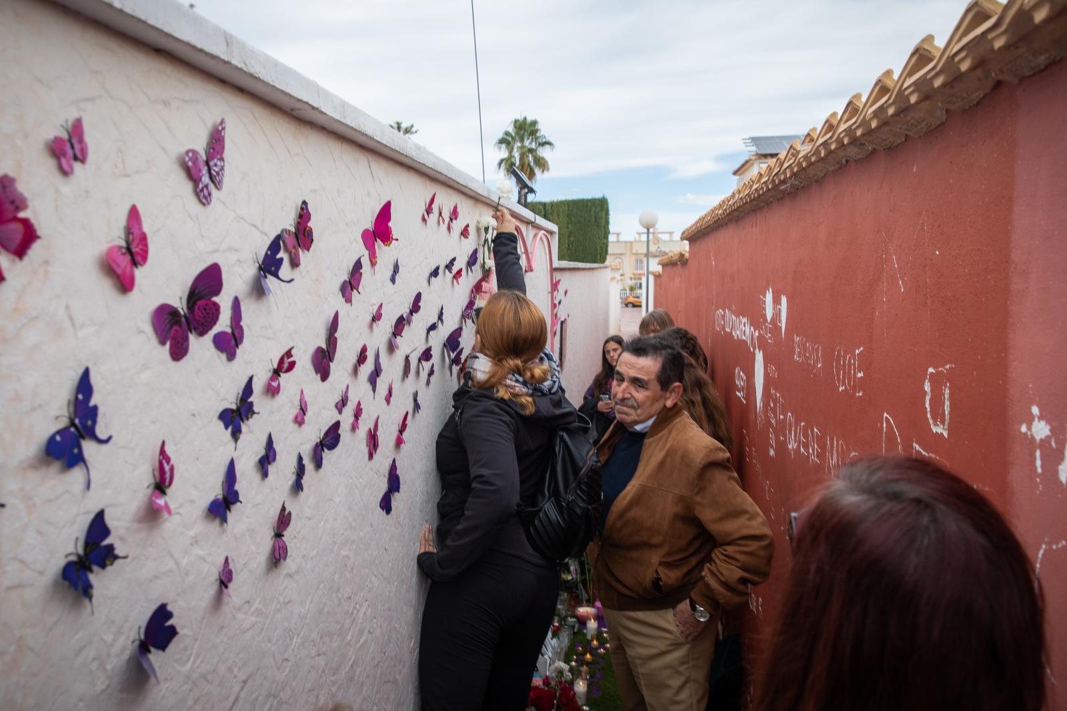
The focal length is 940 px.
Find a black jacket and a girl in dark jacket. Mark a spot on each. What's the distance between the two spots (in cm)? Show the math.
Black jacket: at (492, 460), depth ≈ 222.2 cm
Girl in dark jacket: at (483, 508), depth ≈ 219.7 cm
Gap across the image ≈ 11.2 cm
Depth gap = 222.2 - 219.7 = 2.5 cm
Distance = sqrt(gap across the image^2 + depth gap^2) = sqrt(11.2^2 + 2.5^2) = 11.5 cm
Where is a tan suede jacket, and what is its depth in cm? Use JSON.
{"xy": [681, 525], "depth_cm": 242.5}
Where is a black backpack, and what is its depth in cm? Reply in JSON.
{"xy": [565, 495], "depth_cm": 233.8}
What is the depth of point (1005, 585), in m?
1.22
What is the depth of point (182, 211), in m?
1.48
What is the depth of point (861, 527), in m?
1.26
